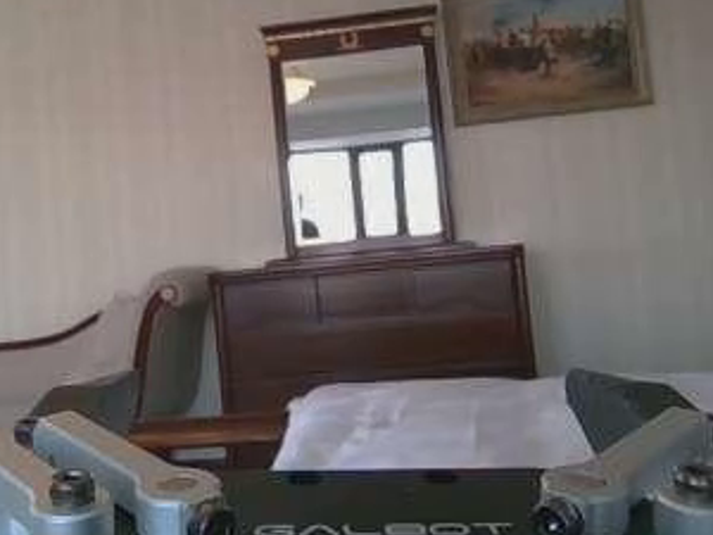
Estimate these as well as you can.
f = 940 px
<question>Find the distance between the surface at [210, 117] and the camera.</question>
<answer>3.89 m</answer>
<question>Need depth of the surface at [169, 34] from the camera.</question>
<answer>3.89 m</answer>
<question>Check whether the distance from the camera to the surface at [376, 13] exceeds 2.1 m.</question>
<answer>yes</answer>
